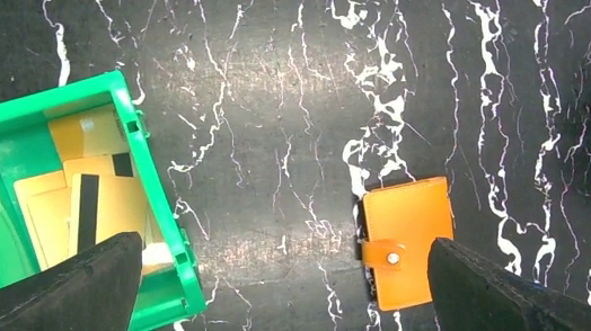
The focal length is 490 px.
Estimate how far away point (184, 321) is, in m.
0.397
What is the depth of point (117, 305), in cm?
13.1
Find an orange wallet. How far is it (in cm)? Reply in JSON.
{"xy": [406, 207], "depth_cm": 41.8}
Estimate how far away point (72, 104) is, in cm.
30.6
